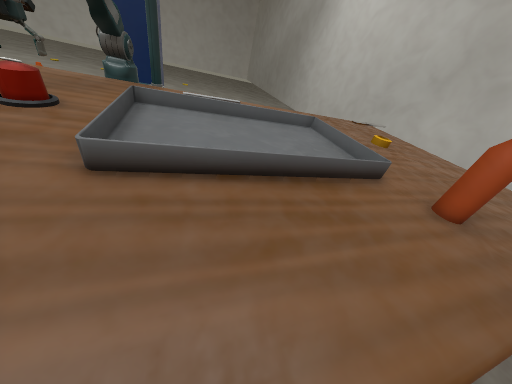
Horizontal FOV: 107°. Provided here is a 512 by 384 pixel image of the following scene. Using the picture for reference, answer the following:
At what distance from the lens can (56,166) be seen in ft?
0.854

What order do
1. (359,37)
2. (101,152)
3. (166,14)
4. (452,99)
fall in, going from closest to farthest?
(101,152)
(452,99)
(359,37)
(166,14)

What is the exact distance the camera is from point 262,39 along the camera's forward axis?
346.31 inches

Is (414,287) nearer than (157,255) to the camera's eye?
No

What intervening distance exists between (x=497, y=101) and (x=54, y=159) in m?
3.844

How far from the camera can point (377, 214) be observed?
342mm

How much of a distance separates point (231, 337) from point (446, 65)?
415.3 centimetres

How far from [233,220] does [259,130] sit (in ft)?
1.293

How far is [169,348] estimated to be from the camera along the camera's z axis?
0.441 feet

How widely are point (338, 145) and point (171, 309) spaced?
0.613 meters

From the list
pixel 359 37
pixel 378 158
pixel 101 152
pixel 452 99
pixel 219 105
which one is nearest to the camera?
pixel 101 152

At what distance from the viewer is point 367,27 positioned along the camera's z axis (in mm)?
3799

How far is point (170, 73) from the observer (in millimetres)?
6821

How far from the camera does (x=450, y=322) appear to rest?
0.199m

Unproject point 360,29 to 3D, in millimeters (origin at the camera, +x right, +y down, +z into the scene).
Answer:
(2185, -3398, 3949)

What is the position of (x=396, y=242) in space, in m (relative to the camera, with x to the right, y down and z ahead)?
(0.214, 0.077, 0.288)

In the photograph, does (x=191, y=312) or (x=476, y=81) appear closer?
(x=191, y=312)

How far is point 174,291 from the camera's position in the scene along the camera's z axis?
16.5cm

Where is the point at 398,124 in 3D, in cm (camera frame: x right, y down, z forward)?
(245.9, -116.5, 325.9)

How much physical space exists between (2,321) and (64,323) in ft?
0.120

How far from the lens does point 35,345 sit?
4.79 inches

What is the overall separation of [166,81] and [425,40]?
589.7cm

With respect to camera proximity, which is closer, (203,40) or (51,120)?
(51,120)
